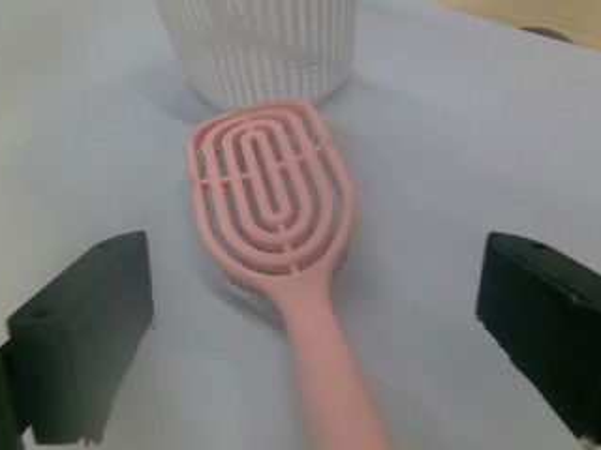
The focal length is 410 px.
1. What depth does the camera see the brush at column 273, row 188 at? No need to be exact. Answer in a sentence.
From where the picture was taken, the brush at column 273, row 188 is about 193 millimetres away.
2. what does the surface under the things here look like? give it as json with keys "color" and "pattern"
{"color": "pale grey-white", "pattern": "plain"}
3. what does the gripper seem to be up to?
it looks like it's lining up its open jaws to grab the pink hairbrush.
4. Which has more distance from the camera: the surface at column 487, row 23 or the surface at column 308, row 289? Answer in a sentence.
Of the surface at column 308, row 289 and the surface at column 487, row 23, the more remote from the camera is the surface at column 487, row 23.
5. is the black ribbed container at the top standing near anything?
the ribbed container at the top is actually whitish and see-through, not black, and it's right by the head of a pink brush.
